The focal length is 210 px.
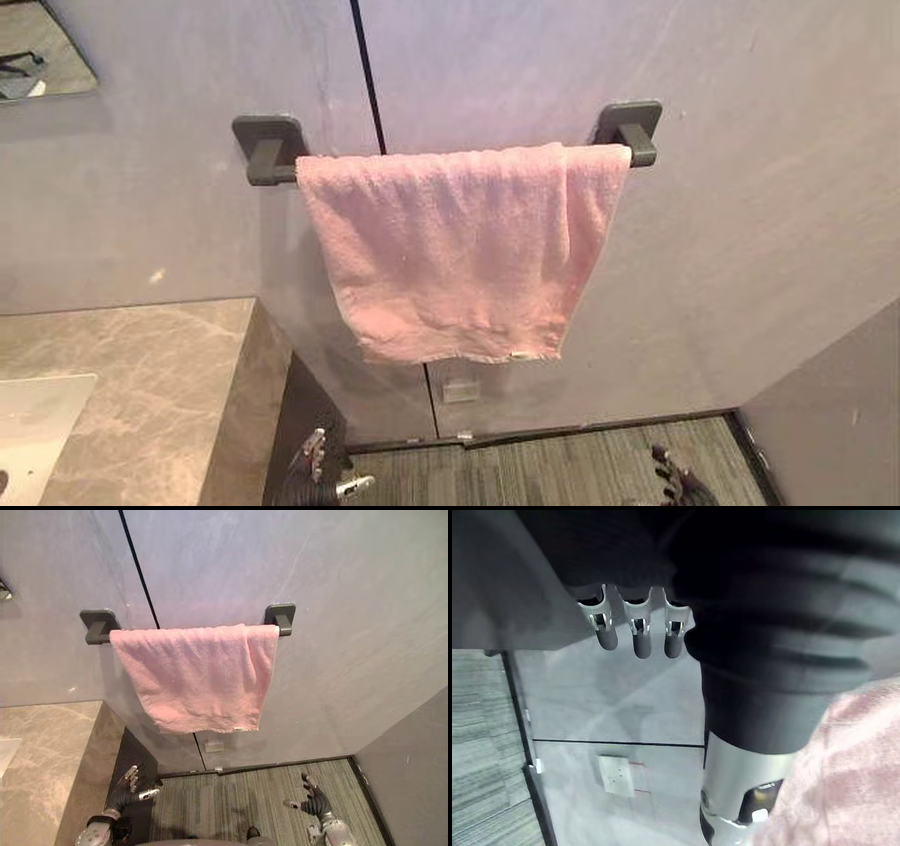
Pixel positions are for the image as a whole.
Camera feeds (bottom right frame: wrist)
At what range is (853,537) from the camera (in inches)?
1.55

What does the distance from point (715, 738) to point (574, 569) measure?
76 mm

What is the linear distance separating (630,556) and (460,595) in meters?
0.228

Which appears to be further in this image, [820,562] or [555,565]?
[555,565]

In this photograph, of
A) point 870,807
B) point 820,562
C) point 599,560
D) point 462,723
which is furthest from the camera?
point 462,723

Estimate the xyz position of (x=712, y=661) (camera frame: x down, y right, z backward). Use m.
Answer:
(-0.006, 0.009, -0.059)

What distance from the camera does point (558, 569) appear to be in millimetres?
71

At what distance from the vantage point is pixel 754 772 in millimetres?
73

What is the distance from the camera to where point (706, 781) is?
0.094 metres

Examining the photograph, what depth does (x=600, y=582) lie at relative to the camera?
7.8 centimetres

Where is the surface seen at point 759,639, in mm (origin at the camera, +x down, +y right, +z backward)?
(-11, 19, -52)

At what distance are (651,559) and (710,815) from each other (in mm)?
107

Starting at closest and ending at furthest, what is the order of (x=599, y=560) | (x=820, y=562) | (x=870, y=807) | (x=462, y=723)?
(x=820, y=562) → (x=599, y=560) → (x=870, y=807) → (x=462, y=723)

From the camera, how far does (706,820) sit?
103 mm

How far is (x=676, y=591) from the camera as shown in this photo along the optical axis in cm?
6.6

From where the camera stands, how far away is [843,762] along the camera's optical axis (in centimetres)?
19.3

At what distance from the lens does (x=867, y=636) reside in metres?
0.052

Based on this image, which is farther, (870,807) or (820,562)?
(870,807)

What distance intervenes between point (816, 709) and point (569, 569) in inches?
3.55

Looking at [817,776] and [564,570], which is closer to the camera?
[564,570]

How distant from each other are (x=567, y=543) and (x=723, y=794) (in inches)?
4.00

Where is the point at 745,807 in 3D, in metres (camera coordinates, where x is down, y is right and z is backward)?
(0.048, 0.025, -0.082)

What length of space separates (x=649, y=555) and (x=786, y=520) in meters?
0.036
